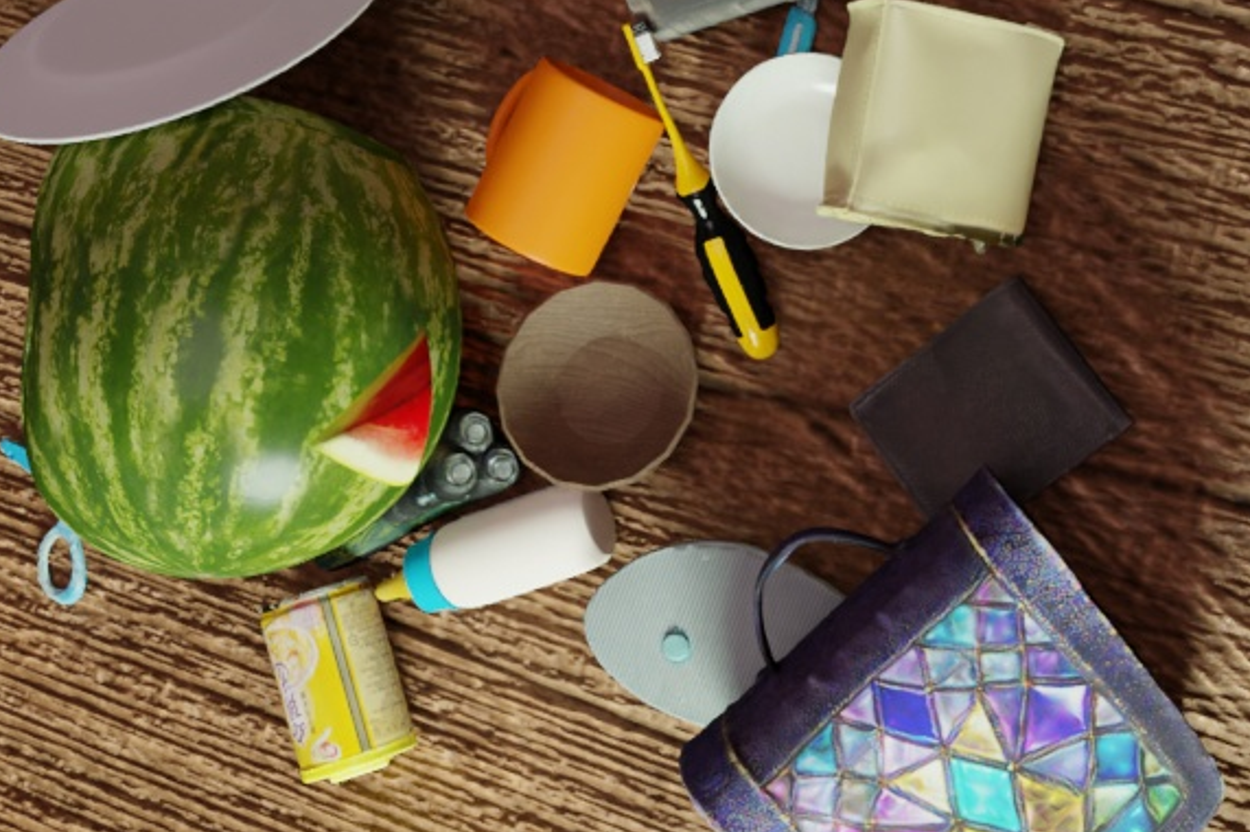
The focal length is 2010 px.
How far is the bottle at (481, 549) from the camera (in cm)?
112.3
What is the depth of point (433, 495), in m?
1.108
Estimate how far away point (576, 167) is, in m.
1.076
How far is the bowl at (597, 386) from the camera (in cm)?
110.9
